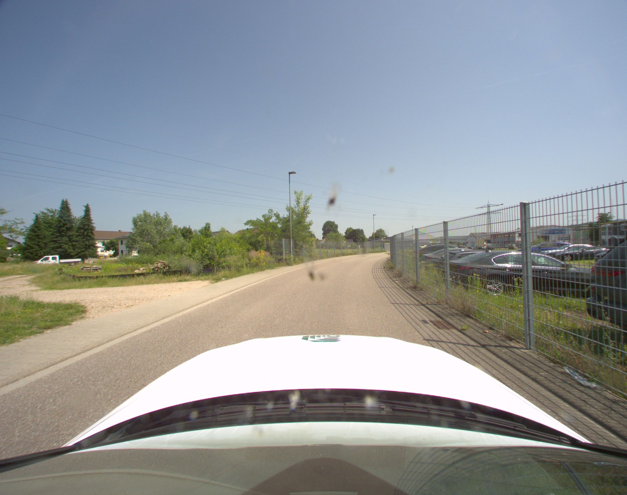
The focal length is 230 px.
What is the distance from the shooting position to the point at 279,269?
613 inches

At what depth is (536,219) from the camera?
316cm

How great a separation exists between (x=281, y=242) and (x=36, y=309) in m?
14.5

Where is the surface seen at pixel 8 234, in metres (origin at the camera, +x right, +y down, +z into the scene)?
(-63.41, -2.40, 48.05)

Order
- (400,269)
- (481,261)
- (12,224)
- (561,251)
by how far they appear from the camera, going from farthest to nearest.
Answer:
(12,224) > (400,269) > (481,261) > (561,251)

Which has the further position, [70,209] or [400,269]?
[70,209]

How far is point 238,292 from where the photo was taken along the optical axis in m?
7.96

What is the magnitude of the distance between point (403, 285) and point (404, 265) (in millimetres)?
1950

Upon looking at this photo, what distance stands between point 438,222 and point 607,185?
394 cm

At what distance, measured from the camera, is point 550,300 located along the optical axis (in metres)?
6.17

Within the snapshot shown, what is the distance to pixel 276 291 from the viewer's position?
8.01 meters

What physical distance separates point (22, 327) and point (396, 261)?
1288 centimetres

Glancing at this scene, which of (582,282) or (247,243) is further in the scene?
(247,243)

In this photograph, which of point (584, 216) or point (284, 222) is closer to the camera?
point (584, 216)

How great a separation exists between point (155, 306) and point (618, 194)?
817cm

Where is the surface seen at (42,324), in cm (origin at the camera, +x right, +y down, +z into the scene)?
(-512, 144, 437)

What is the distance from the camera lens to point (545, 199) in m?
3.01

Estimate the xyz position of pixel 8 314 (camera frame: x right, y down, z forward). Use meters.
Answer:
(-6.47, 1.41, 4.91)

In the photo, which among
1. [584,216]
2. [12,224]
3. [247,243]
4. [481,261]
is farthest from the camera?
[12,224]

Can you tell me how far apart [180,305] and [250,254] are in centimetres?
1255

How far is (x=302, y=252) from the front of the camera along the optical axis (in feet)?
77.5

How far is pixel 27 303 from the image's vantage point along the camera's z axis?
5.51 meters

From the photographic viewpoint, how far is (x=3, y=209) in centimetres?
4464
